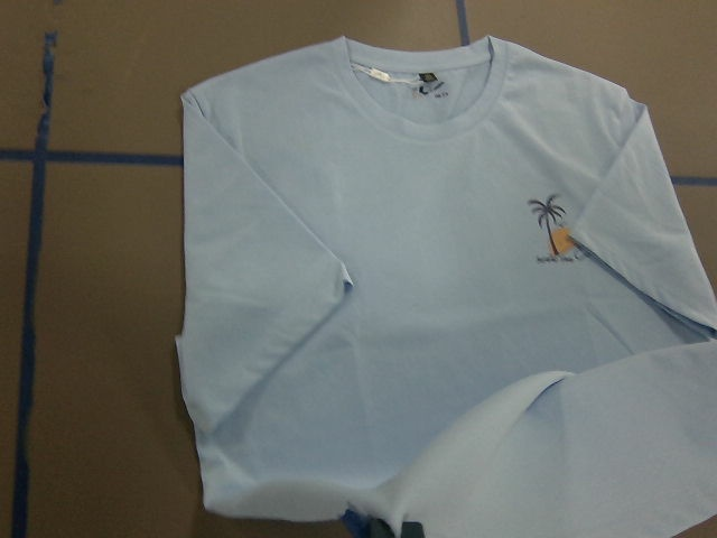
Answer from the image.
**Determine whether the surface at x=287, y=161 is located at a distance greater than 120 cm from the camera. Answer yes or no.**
No

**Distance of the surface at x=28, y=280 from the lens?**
Approximately 40.9 cm

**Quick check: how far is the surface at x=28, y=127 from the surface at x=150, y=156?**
Approximately 10.0 cm

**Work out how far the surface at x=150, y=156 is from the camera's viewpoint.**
Approximately 45.3 cm

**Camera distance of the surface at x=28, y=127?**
Approximately 43.6 cm

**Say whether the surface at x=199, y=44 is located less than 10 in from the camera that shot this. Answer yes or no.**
No

